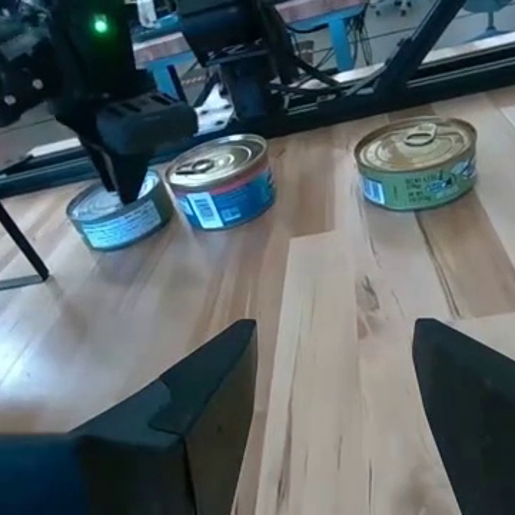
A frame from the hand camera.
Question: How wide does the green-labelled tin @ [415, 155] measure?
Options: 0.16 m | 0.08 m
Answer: 0.08 m

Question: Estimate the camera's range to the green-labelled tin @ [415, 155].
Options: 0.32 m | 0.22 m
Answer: 0.32 m

